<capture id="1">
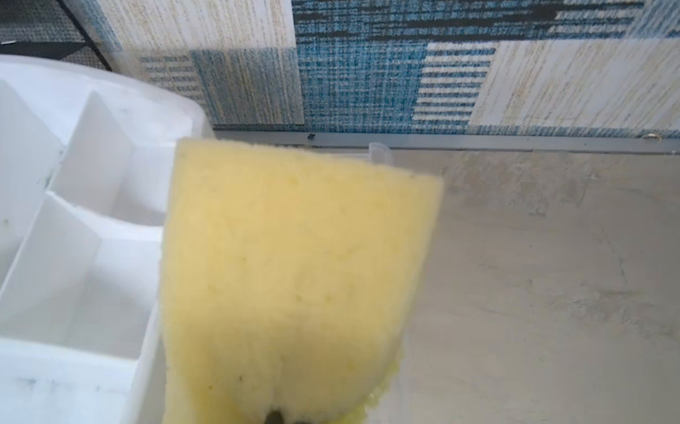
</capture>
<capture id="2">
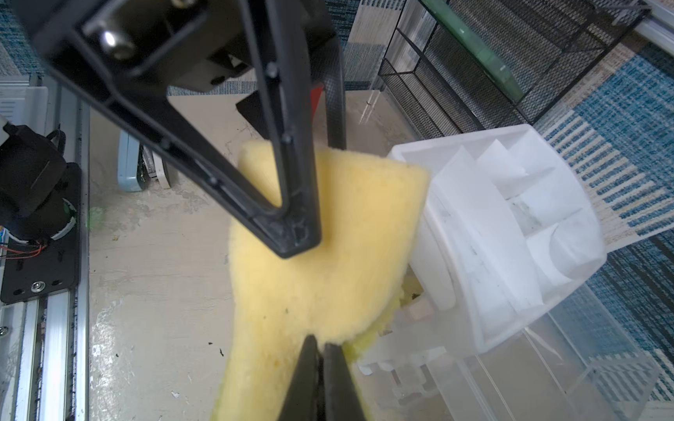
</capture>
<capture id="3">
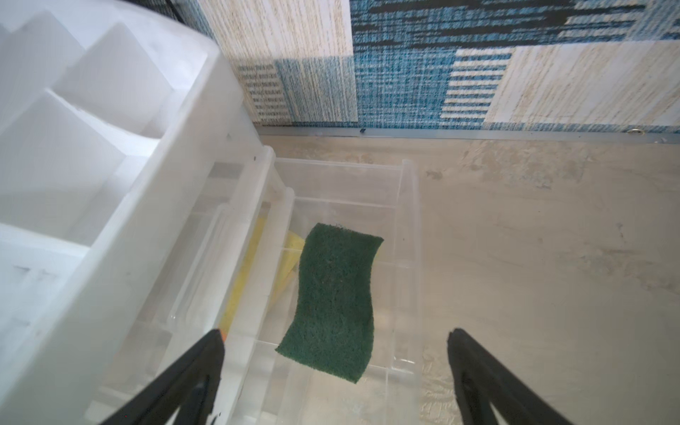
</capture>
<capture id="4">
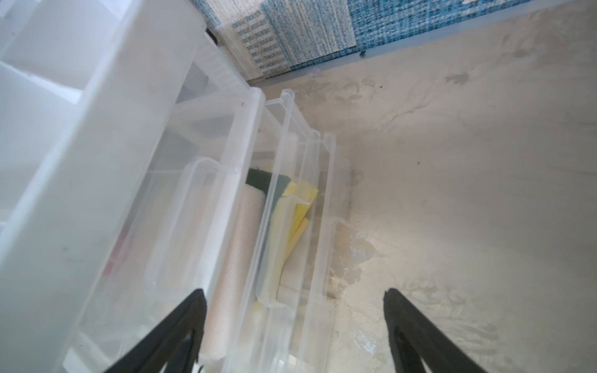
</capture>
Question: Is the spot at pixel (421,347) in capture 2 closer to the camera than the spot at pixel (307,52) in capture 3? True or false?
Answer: true

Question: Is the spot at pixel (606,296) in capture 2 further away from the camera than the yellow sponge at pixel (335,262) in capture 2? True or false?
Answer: true

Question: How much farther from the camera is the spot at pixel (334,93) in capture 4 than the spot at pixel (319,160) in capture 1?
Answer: 0.227 meters

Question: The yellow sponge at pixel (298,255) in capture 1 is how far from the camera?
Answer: 0.097 meters

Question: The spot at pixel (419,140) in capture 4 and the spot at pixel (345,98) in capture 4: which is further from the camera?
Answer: the spot at pixel (345,98) in capture 4

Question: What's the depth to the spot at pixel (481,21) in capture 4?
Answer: 0.266 meters

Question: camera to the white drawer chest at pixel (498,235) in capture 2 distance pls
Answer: 0.278 meters

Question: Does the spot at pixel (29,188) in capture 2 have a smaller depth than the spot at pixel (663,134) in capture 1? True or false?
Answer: true

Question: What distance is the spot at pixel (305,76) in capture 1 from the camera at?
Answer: 0.454 meters

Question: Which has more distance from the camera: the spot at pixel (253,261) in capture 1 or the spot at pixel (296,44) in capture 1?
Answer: the spot at pixel (296,44) in capture 1

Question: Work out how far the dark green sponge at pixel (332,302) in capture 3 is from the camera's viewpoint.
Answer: 0.200 meters

